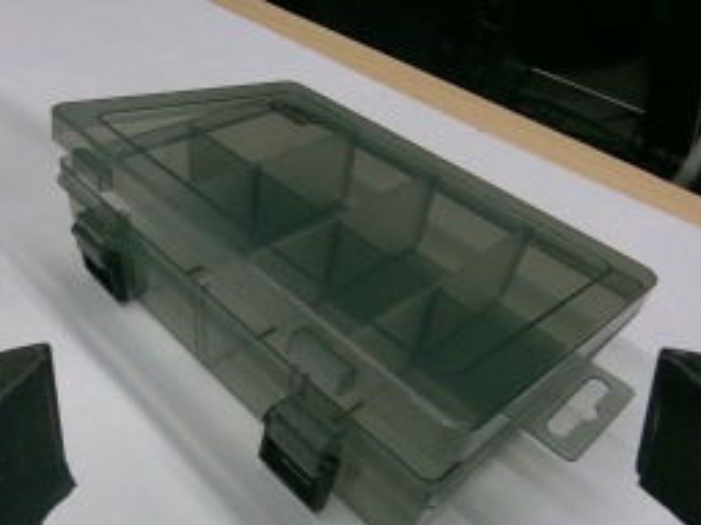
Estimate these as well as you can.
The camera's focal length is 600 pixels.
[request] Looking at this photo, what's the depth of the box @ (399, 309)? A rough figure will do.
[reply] 19 centimeters
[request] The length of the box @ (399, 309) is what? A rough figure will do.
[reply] 21 centimeters
